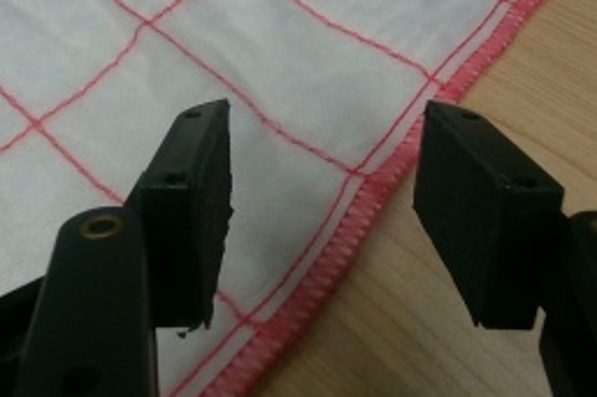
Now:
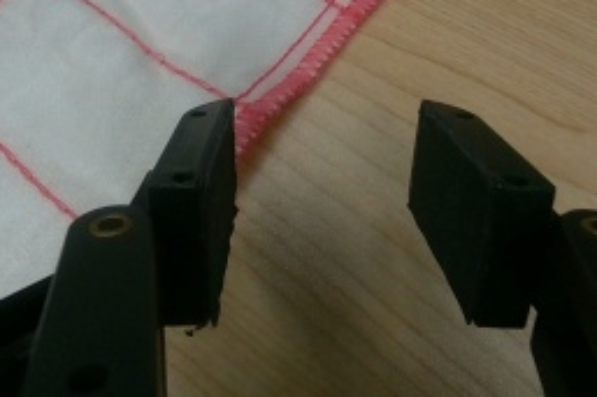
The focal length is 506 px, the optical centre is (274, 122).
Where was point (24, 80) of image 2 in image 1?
[148, 143]
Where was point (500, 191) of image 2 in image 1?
on the gripper
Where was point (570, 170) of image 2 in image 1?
out of view
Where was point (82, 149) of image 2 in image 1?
hidden
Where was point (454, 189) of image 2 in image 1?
on the gripper
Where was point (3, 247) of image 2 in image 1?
hidden
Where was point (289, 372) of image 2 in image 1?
out of view
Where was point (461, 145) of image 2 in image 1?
on the gripper
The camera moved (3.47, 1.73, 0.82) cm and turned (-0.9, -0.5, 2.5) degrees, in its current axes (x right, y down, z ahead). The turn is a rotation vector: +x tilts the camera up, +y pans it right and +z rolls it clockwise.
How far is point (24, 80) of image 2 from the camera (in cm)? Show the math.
In image 1: (148, 143)
Lens distortion: small
Without the rotation = (148, 143) rotated by (0.9, 0.5, -2.5) degrees = (154, 140)
Disparity in x = 154 - 24 = 130 px
Pixels from centre = 154 - 274 = -120 px
Depth = (focal length · move right - pixels from centre · move ahead) / disparity = (506 · 3.47 - (-120) · 0.82) / 130 = (1755.82 - (-98.4)) / 130 = 1854.22 / 130 = 14.3 cm
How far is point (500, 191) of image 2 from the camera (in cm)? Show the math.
In image 1: it moves with the camera, so can't triangulate
Estimated depth ≈ 7.0 cm
